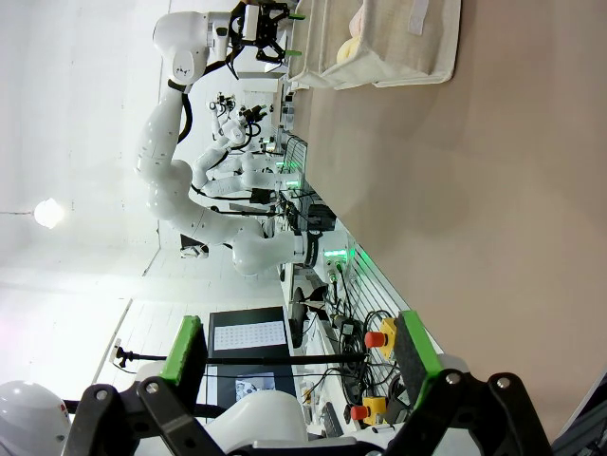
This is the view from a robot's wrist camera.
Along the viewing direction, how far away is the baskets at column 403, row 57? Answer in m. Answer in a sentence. In this image, the depth of the baskets at column 403, row 57 is roughly 0.363 m.
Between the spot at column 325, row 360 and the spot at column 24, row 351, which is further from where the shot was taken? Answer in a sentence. As for the spot at column 24, row 351 and the spot at column 325, row 360, the farther away is the spot at column 24, row 351.
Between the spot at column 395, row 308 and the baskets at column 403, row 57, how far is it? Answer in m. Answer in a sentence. As the crow flies, the baskets at column 403, row 57 to the spot at column 395, row 308 is 0.620 m.
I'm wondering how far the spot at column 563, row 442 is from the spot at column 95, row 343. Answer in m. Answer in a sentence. A straight line from the spot at column 95, row 343 to the spot at column 563, row 442 would be 3.884 m long.
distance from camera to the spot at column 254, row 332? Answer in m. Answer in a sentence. From the viewpoint of this photo, the spot at column 254, row 332 is 1.463 m away.
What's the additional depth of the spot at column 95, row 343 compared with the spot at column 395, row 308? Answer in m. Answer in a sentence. Compared with the spot at column 395, row 308, the spot at column 95, row 343 is farther from the lens by 2.230 m.
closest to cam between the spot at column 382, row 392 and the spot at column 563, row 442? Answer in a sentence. When the spot at column 382, row 392 and the spot at column 563, row 442 are compared by distance to the camera, the closer is the spot at column 563, row 442.
